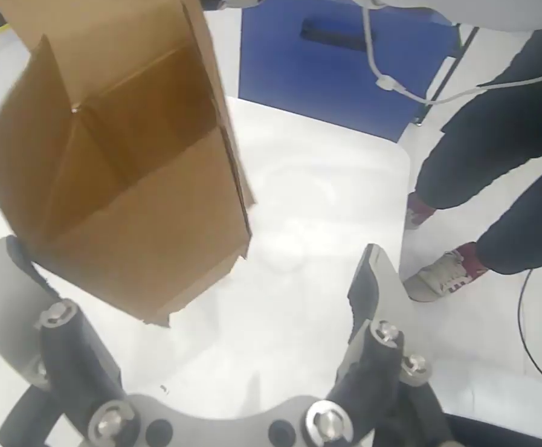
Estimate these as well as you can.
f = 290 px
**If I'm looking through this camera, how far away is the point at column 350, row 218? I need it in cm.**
44.8

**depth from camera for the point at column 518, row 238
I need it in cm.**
80.6

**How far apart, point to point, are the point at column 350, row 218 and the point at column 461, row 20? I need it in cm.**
25.5

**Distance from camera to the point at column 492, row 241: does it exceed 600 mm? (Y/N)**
Y

